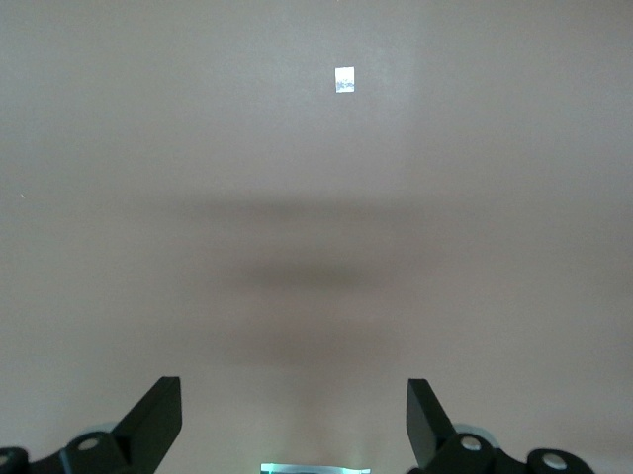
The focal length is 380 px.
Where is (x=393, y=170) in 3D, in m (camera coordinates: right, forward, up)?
(0.102, 0.533, 0.099)

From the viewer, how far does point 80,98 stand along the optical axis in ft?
1.653

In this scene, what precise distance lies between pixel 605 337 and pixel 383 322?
361 millimetres

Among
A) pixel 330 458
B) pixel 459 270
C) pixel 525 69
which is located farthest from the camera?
pixel 330 458

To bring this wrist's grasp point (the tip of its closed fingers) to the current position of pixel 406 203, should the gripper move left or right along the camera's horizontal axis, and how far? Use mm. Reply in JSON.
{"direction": "right", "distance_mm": 135}

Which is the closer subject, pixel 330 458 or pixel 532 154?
pixel 532 154

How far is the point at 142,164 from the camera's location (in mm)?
529

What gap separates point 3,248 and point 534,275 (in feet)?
2.611

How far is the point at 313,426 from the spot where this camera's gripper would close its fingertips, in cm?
55.6

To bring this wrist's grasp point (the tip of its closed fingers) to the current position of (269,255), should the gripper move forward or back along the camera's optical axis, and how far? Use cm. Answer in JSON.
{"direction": "forward", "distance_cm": 40.4}

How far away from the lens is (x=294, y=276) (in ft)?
1.896

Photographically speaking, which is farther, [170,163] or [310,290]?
[310,290]

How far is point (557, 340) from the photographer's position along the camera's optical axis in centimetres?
61.0

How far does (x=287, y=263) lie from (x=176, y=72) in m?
0.297

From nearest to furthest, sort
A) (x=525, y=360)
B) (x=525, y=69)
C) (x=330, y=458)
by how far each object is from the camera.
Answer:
1. (x=525, y=69)
2. (x=525, y=360)
3. (x=330, y=458)

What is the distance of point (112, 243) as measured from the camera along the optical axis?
0.561 meters

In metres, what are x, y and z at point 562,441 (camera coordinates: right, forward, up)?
(0.427, 0.669, -0.354)

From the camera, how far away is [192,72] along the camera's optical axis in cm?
49.5

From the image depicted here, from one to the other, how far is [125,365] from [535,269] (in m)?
0.666

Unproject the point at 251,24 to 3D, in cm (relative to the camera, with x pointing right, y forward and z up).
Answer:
(-8.5, 47.9, 27.4)

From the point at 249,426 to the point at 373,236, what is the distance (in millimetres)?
394

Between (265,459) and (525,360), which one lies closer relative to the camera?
(525,360)

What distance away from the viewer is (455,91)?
0.503 meters

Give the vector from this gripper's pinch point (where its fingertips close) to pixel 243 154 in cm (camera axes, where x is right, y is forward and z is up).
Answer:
(-9.4, 36.1, 18.1)

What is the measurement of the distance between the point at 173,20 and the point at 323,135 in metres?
0.236

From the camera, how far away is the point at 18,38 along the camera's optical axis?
483mm

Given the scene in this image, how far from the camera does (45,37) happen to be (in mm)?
482
